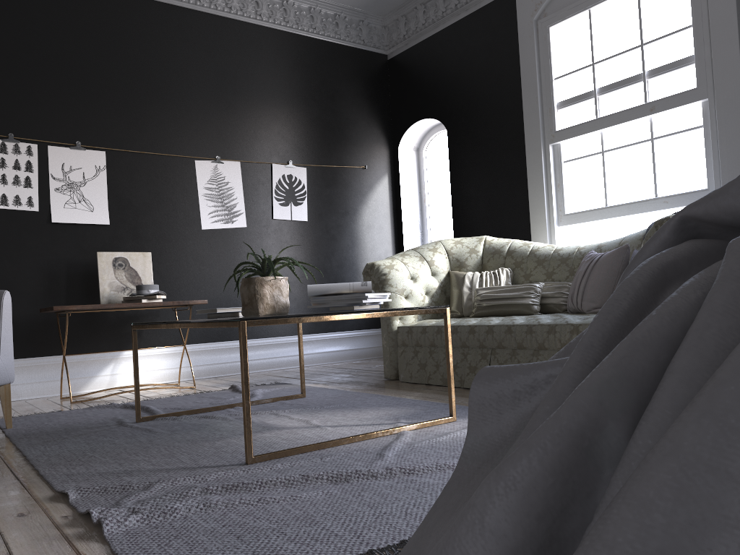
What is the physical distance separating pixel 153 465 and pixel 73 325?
331 cm

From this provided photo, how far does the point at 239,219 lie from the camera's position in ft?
20.7

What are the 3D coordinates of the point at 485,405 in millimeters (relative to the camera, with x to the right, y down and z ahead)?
(127, 126, 704)

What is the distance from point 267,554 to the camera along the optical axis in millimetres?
1522

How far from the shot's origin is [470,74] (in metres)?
6.46

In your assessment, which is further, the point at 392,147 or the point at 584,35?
the point at 392,147

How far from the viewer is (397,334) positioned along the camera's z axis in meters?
4.91

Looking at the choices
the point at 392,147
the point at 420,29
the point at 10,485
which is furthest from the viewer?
the point at 392,147

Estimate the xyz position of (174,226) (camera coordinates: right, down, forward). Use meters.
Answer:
(-1.81, -0.59, 5.92)

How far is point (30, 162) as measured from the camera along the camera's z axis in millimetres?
5236

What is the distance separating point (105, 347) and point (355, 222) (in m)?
2.93

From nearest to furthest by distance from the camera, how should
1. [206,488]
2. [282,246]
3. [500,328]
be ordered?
1. [206,488]
2. [500,328]
3. [282,246]

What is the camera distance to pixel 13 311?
201 inches

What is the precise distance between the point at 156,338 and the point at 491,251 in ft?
10.0

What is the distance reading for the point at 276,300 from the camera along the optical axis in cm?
321

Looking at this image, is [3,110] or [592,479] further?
[3,110]

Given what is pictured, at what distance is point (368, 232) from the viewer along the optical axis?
7228mm

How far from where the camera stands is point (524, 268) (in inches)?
201

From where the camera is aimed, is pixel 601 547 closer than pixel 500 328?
Yes

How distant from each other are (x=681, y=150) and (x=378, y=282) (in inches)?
96.8

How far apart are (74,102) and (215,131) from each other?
127 centimetres

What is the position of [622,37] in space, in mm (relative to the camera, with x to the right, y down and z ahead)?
(1979, -1983, 5021)

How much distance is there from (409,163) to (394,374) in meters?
3.35
